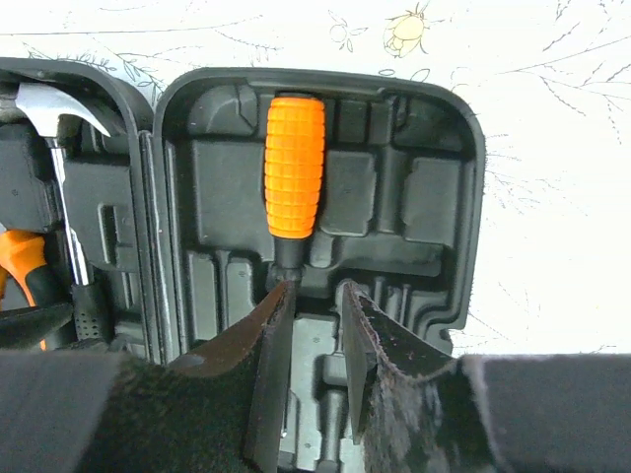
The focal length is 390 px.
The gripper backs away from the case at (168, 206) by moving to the right.
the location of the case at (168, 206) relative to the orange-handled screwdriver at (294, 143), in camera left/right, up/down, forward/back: 2.4 inches left, 1.0 inches down and 0.7 inches forward
